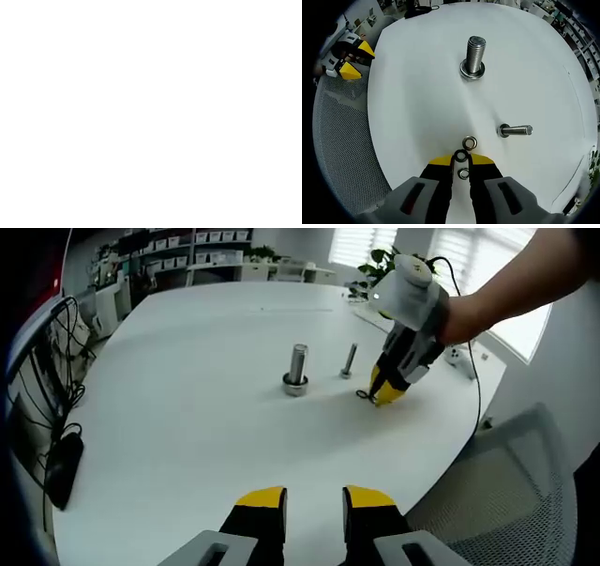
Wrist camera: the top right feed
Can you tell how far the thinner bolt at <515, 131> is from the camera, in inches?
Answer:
3.5
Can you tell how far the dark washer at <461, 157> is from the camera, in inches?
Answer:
4.8
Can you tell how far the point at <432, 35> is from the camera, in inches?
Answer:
6.7
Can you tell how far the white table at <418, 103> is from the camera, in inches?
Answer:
5.4
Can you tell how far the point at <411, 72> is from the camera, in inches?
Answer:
5.9
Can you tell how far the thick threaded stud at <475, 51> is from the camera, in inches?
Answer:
3.6
